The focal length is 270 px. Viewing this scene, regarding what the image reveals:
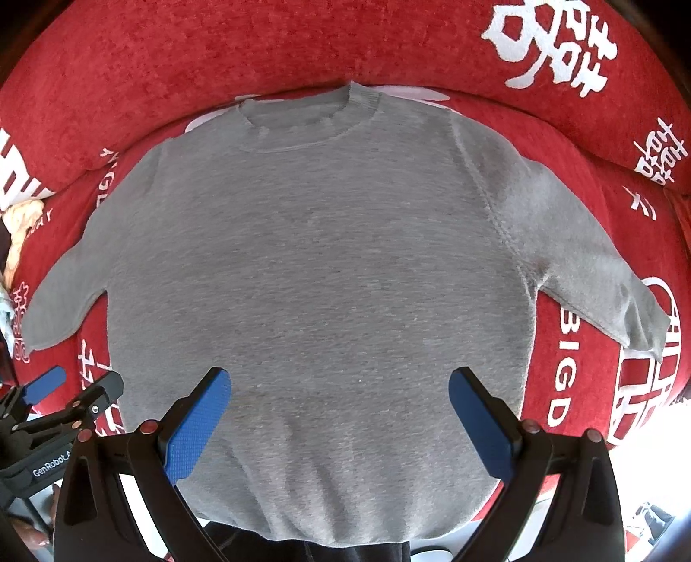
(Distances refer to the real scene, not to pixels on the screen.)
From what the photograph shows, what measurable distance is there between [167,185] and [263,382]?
0.230 meters

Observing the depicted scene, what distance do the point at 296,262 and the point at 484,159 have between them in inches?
7.94

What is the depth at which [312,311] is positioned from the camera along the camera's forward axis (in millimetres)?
200

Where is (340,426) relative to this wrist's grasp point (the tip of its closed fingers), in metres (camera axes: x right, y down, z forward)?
(0.002, 0.066, 0.058)

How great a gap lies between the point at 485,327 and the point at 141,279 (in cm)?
32.0

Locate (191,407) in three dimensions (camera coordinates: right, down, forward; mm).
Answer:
(-51, 39, 77)

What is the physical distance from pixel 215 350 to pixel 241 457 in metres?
0.097

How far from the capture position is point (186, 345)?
20.4cm

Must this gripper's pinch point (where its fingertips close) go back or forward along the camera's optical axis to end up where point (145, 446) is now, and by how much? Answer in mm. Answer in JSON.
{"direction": "back", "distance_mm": 76}

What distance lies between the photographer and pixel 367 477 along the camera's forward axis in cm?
18.2

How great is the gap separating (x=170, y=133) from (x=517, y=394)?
19.16 inches

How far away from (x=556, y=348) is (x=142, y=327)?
1.315 feet

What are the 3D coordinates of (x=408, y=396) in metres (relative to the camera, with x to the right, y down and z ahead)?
(0.054, 0.078, 0.187)

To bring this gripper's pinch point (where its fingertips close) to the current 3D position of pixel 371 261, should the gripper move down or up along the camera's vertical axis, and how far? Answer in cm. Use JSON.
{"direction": "up", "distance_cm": 6.1}

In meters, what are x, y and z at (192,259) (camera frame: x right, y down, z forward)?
(-0.131, -0.031, 0.215)

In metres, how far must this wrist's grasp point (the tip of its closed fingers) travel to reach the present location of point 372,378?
0.071

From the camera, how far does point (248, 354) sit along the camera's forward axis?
0.199 m

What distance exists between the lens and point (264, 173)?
0.732ft

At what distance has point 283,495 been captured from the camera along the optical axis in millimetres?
181

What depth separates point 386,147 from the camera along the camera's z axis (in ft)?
0.711

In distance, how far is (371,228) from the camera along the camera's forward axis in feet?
0.676

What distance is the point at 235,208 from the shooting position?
220mm
